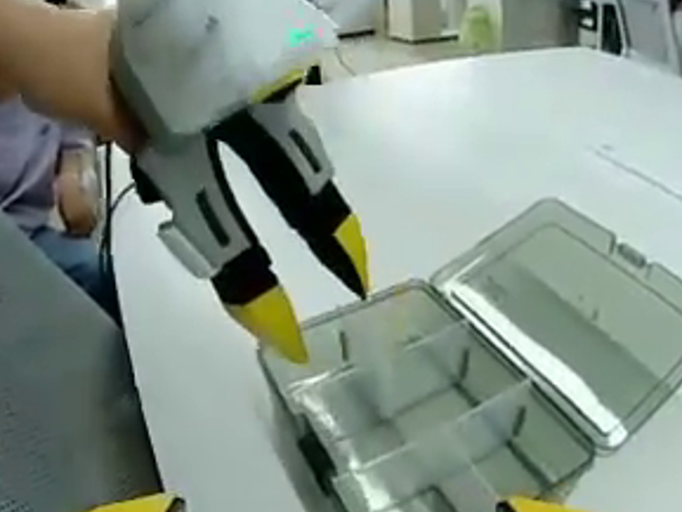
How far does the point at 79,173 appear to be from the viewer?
1.110 m

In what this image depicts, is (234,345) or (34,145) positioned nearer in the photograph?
(234,345)

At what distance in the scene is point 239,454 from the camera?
27.4 cm

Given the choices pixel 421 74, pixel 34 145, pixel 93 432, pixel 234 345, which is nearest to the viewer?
pixel 93 432

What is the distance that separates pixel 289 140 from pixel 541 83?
0.778 m

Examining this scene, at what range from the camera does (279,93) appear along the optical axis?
23.4 cm

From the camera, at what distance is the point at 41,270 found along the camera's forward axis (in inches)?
12.50

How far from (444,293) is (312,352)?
93mm

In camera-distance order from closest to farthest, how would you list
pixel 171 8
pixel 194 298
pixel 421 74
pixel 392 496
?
pixel 171 8
pixel 392 496
pixel 194 298
pixel 421 74

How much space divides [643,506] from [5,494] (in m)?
0.338

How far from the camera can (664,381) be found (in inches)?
8.83

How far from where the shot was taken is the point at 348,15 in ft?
14.968

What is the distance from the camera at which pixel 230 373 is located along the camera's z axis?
0.328 m

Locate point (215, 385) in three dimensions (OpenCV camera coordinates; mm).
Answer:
(-84, 87, 320)

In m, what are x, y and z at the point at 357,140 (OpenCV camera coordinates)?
(0.023, -0.154, 0.649)

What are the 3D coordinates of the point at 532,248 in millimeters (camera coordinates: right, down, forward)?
(132, -6, 327)

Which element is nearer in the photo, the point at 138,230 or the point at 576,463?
the point at 576,463

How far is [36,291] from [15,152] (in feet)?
2.966

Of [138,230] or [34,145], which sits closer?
[138,230]

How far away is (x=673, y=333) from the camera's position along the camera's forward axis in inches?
9.48

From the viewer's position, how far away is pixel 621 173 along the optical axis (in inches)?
20.91

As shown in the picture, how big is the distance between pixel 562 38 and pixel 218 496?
4.491 m

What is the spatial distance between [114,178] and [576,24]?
4356 millimetres
